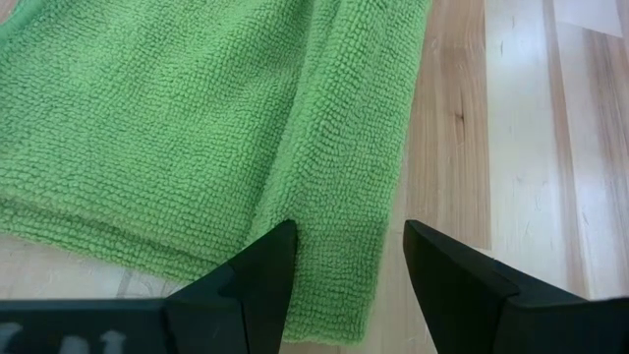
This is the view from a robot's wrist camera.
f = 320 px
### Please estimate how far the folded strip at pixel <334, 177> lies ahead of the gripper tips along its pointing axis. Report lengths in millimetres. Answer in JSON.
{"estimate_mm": 9}

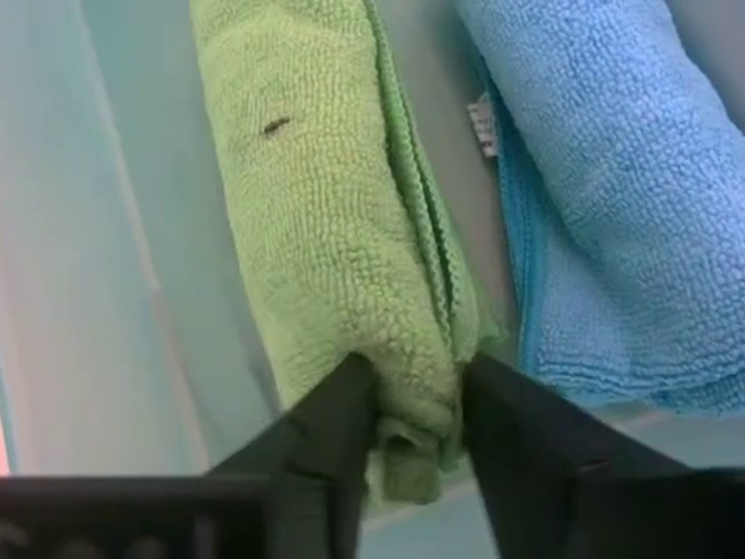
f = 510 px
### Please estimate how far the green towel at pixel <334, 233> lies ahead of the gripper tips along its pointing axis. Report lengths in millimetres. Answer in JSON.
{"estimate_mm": 15}

